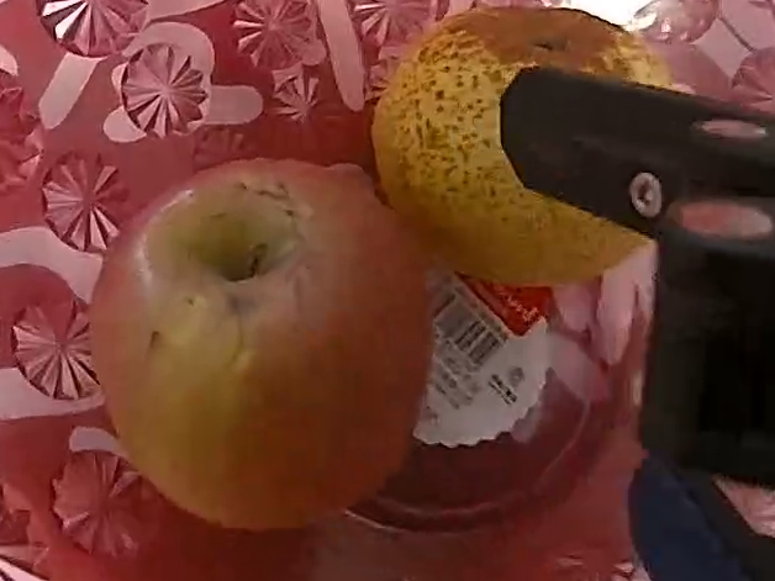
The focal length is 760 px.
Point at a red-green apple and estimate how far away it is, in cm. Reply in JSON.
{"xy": [264, 342], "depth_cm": 11.9}
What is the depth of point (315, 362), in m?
0.120
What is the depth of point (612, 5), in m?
0.196
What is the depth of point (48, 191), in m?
0.161
